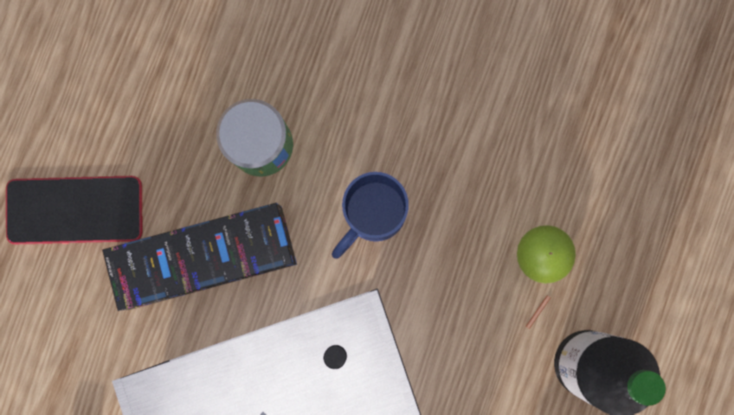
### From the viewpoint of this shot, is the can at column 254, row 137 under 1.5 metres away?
Yep.

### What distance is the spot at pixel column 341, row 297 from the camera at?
1.31 metres.

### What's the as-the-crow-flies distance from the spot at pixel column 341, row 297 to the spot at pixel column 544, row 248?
0.24 metres.

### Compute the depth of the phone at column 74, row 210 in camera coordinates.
1.31 metres.

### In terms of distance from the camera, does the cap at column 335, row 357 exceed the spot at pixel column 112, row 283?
Nope.

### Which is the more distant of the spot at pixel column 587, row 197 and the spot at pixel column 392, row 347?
The spot at pixel column 587, row 197.

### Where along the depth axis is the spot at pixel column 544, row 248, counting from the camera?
1.25 metres.

